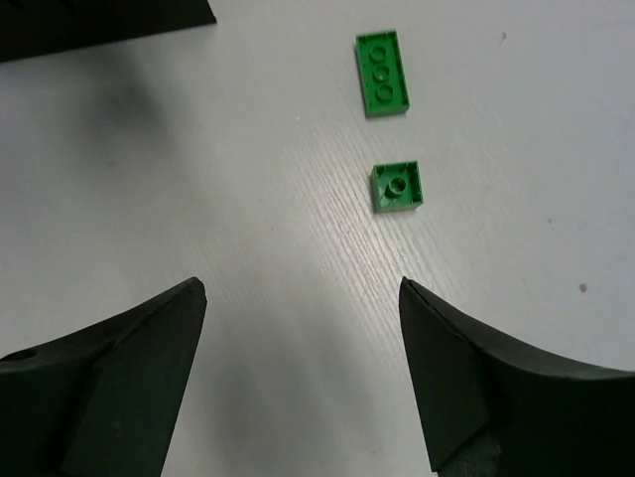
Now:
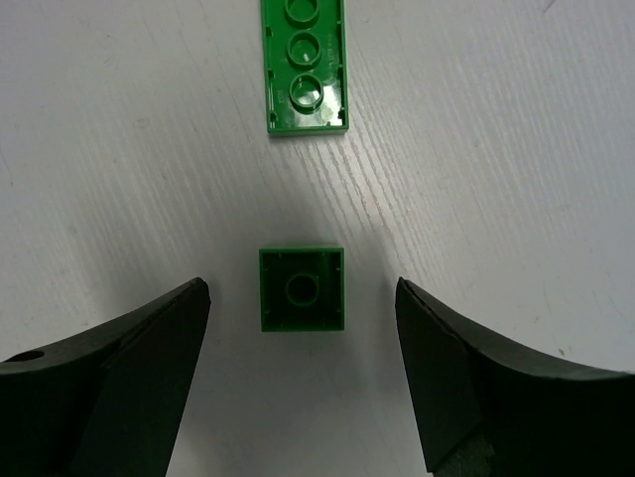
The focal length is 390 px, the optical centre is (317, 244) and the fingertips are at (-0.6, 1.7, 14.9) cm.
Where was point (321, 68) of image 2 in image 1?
[392, 80]
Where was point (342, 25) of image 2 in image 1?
[400, 59]
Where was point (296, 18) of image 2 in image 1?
[376, 59]
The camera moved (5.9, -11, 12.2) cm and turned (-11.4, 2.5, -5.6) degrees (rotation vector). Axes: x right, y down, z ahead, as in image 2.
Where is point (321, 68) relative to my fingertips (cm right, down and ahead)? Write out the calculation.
Same point in image 1: (392, 80)
Lens distortion: small
With the camera's turn undone = (392, 80) rotated by (11.4, -2.5, 5.6) degrees = (403, -10)
Shift in x = 403 - 321 = 82 px
Pixels from centre = 403 - 317 = 86 px
Depth = (focal length * move right - pixels from centre * move ahead) / shift = (390 * 5.9 - 86 * 12.2) / 82 = (2301 - 1049.2) / 82 = 1251.8 / 82 = 15.3 cm
Right of the camera = (x - centre x) * depth / focal length = (321 - 317) * 15.3 / 390 = 0.2 cm
Down from the camera = (y - centre y) * depth / focal length = (68 - 244) * 15.3 / 390 = -6.9 cm
Offset = (right, down, depth) - fingertips = (0.2, -6.9, 15.3) - (-0.6, 1.7, 14.9) = (0.8, -8.6, 0.4) cm
If I closed now, would that point be between the fingertips? no
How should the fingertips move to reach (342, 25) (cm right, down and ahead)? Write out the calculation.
Same point in image 1: (400, 59)
Lens distortion: small
With the camera's turn undone = (400, 59) rotated by (11.4, -2.5, 5.6) degrees = (415, -35)
Shift in x = 415 - 342 = 73 px
Pixels from centre = 415 - 317 = 98 px
Depth = (focal length * move right - pixels from centre * move ahead) / shift = (390 * 5.9 - 98 * 12.2) / 73 = (2301 - 1195.6) / 73 = 1105.4 / 73 = 15.1 cm
Right of the camera = (x - centre x) * depth / focal length = (342 - 317) * 15.1 / 390 = 1.0 cm
Down from the camera = (y - centre y) * depth / focal length = (25 - 244) * 15.1 / 390 = -8.5 cm
Offset = (right, down, depth) - fingertips = (1.0, -8.5, 15.1) - (-0.6, 1.7, 14.9) = (1.6, -10.2, 0.2) cm
If I closed now, would that point be between the fingertips? no
